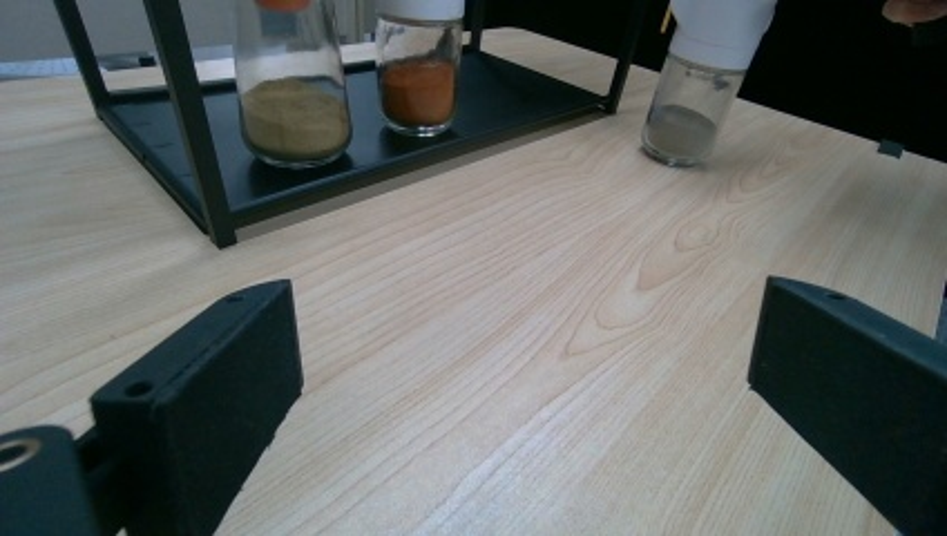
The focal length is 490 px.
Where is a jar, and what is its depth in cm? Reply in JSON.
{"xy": [287, 54], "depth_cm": 26.6}
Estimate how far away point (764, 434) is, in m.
0.197
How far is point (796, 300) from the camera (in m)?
0.084
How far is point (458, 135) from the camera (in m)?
0.378
